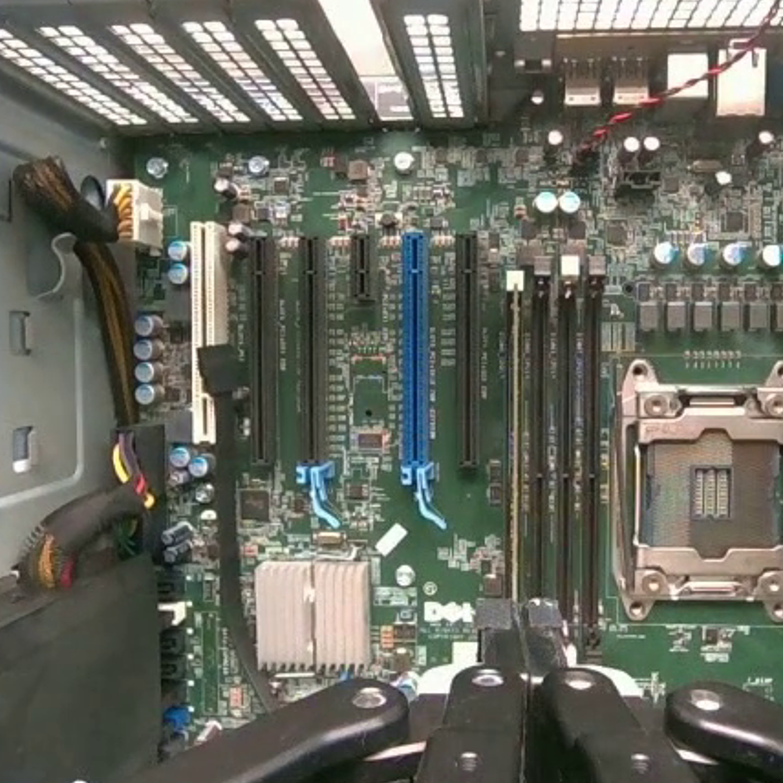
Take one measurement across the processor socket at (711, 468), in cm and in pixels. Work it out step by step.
True size ≈ 8.3 cm
Opposite edges: (711, 386), (711, 599)
Size in the image = 599 - 386 = 213 px
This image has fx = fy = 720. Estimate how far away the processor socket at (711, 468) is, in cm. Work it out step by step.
Distance = focal length * true size / size in the image = 720 * 8.3 / 213 = 28.1 cm
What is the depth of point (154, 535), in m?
0.28
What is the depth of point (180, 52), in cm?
21.0
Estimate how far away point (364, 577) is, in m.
0.29
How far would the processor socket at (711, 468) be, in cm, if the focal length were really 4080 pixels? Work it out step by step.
Distance = focal length * true size / size in the image = 4080 * 8.3 / 213 = 159.0 cm
